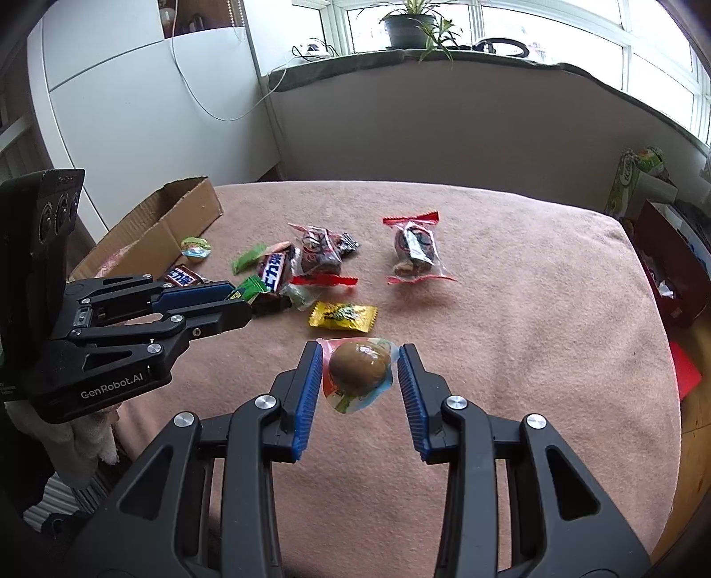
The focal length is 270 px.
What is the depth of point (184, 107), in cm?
45.2
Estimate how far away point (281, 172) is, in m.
0.889
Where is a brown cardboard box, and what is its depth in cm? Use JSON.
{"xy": [183, 207], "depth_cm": 29.7}
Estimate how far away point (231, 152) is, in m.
0.644
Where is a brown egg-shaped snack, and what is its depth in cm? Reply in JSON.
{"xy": [356, 366], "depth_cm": 10.6}
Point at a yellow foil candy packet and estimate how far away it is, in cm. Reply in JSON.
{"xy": [329, 315], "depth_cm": 20.1}
